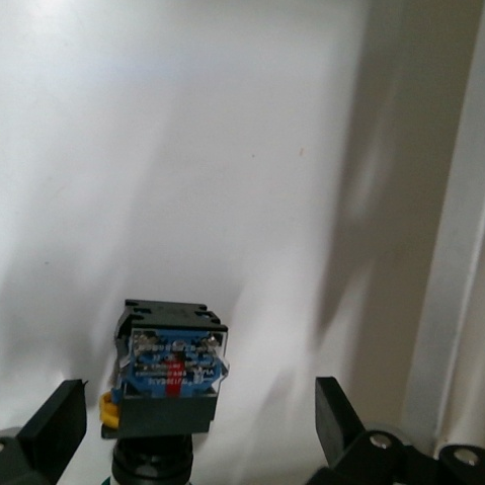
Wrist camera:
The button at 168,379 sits 0.04 metres from the gripper's fingertips.
